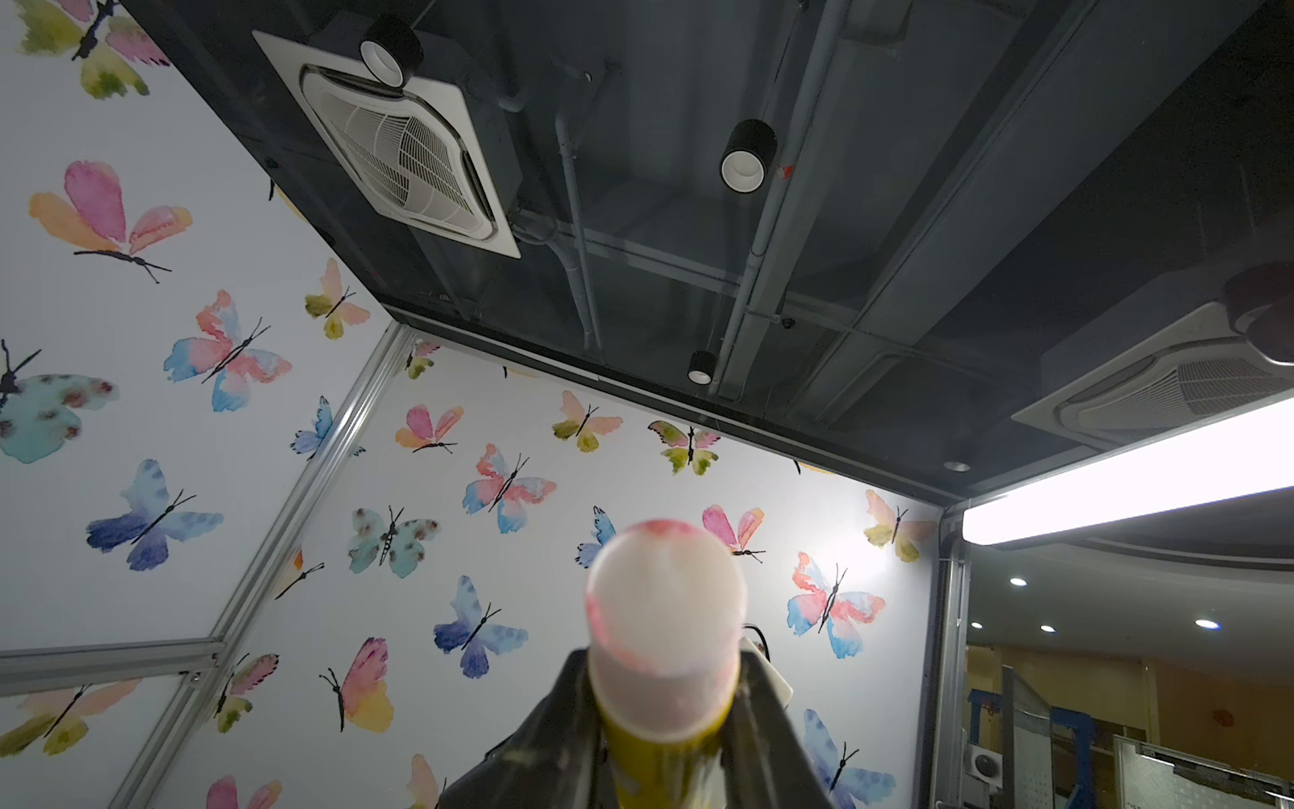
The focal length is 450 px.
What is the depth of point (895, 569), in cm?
72.5
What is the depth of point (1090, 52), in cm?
129.2
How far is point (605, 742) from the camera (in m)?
0.076
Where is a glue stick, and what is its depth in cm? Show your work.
Location: (667, 588)
Endpoints: (588, 664), (738, 664)
Size in the image = 738 − 588 = 150 px
Physical size ≈ 2.2 cm
Depth = focal length × physical size ÷ size in the image = 450 × 2.2 ÷ 150 = 6.6 cm
